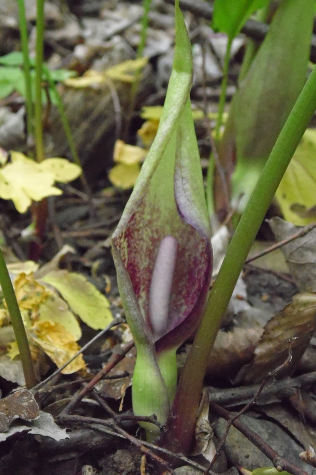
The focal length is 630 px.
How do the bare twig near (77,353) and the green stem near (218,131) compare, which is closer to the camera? the bare twig
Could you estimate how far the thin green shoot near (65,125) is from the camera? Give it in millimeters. 425 millimeters
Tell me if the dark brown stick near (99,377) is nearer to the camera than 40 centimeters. yes
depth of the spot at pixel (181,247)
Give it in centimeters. 26.5 centimeters
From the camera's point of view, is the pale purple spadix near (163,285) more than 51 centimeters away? no
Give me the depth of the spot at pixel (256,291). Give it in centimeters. 35.3 centimeters
